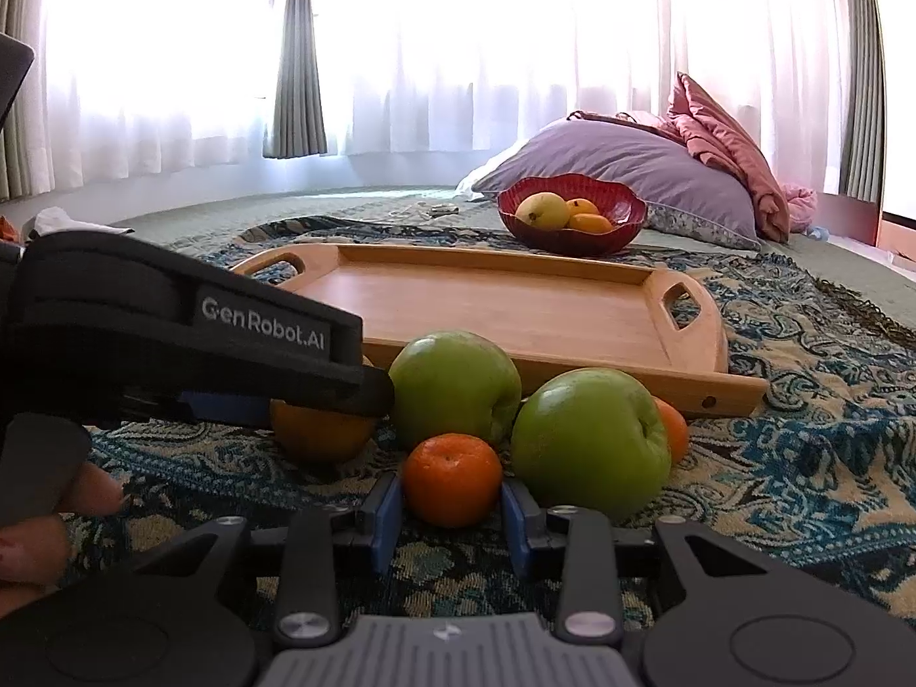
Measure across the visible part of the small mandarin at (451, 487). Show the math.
Real size ≈ 3.1 cm
Edge pixels: (451, 433), (451, 528)
Size in pixels = 528 - 433 = 95 px
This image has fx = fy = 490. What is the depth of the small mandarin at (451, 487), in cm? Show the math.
Distance from the camera = focal length · real size / size in pixels = 490 · 3.1 / 95 = 16.0 cm
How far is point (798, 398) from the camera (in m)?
0.24
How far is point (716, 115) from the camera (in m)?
1.03
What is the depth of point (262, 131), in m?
1.68
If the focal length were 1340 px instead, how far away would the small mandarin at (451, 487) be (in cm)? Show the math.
Distance from the camera = focal length · real size / size in pixels = 1340 · 3.1 / 95 = 43.7 cm
